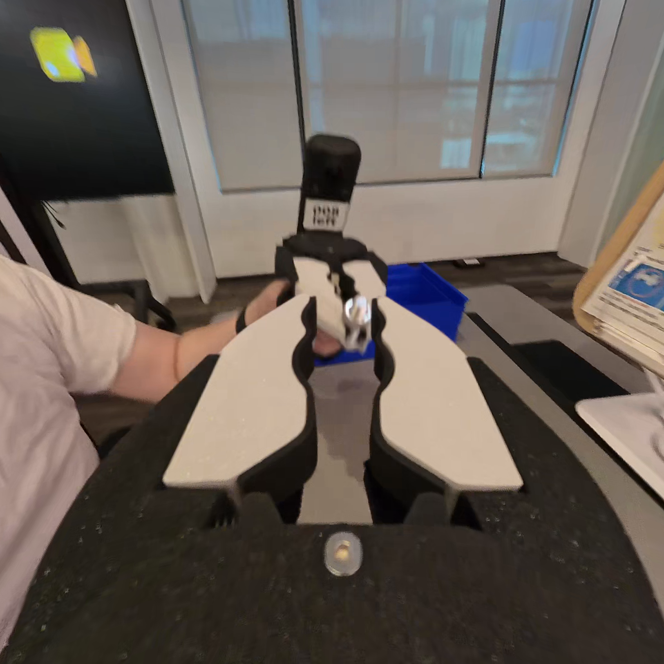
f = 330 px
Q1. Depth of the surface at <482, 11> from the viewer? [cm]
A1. Approximately 230.5 cm.

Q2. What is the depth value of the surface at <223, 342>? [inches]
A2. Approximately 17.4 in.

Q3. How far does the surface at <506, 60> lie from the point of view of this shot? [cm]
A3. Approximately 246.5 cm.

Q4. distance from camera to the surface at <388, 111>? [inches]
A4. Approximately 101.3 in.

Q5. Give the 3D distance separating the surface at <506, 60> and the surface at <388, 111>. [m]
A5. Approximately 0.985 m.

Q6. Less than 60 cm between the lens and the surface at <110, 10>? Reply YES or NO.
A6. NO.

